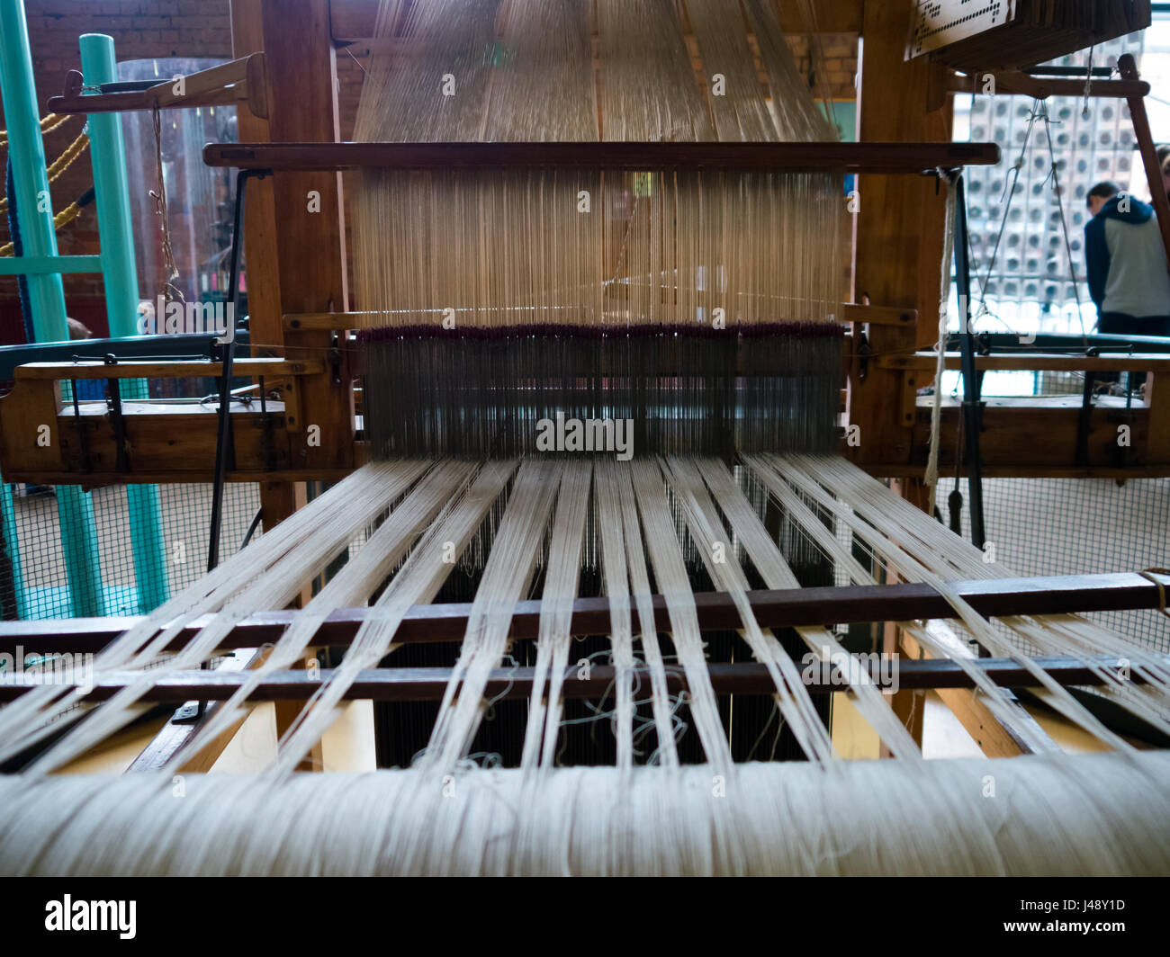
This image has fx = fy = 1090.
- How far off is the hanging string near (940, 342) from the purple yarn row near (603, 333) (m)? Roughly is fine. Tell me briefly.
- Looks like 0.5 m.
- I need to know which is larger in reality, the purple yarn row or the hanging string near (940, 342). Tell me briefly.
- The purple yarn row, by longest dimension.
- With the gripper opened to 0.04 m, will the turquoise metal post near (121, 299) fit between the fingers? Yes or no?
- No
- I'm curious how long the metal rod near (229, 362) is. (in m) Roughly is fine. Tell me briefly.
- Somewhere around 0.6 m.
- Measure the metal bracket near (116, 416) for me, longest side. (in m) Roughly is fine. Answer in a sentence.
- I'd guess 0.2 m.
